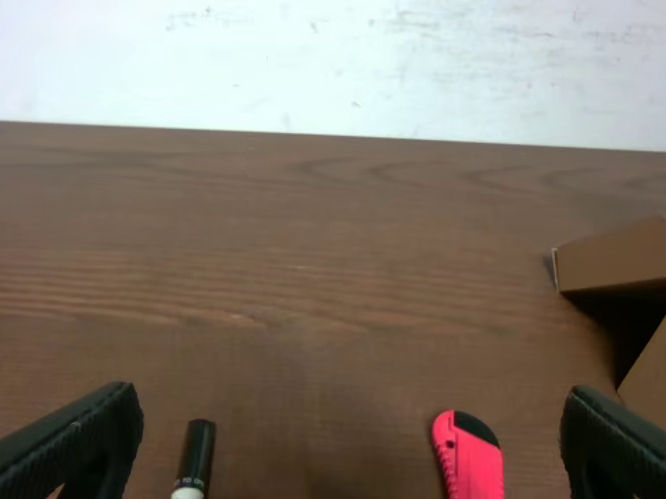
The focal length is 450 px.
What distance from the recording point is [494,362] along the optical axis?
0.999 ft

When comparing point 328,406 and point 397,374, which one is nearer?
point 328,406

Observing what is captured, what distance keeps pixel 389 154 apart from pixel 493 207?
0.498 feet

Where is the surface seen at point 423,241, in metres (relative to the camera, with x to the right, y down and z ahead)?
(0.084, -0.007, 0.412)

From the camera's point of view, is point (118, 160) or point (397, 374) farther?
point (118, 160)

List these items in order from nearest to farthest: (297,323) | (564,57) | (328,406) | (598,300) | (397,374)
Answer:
(328,406) → (397,374) → (297,323) → (598,300) → (564,57)

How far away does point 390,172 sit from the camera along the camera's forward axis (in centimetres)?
51.7

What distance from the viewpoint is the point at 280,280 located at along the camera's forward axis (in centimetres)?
36.3

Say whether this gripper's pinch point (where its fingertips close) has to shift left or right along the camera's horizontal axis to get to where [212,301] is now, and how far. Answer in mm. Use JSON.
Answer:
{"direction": "left", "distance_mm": 92}

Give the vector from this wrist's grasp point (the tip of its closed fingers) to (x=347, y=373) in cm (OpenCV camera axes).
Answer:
(0.8, 4.7, 19.9)

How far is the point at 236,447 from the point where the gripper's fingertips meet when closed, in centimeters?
18.2

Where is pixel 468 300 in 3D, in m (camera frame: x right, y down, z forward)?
(0.107, 0.040, 0.353)

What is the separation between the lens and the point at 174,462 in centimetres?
24.3

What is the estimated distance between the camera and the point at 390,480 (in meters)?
0.24

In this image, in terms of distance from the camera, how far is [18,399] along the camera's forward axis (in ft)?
0.89

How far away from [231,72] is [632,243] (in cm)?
45.6

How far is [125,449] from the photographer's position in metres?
0.10

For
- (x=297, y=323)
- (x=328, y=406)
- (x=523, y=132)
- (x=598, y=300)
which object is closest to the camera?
(x=328, y=406)

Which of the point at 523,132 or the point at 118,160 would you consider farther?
the point at 523,132

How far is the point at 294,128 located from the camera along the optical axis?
57.9 cm

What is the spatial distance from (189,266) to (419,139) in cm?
35.4

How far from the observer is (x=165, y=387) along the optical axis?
0.919 feet

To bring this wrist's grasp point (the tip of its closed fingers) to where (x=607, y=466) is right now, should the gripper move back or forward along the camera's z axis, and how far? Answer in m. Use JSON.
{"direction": "back", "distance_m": 0.017}

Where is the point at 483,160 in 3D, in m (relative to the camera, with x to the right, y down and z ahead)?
(0.187, -0.111, 0.554)

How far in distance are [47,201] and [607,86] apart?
63.4cm

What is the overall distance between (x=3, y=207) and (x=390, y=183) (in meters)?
0.38

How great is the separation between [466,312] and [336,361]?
11.1 cm
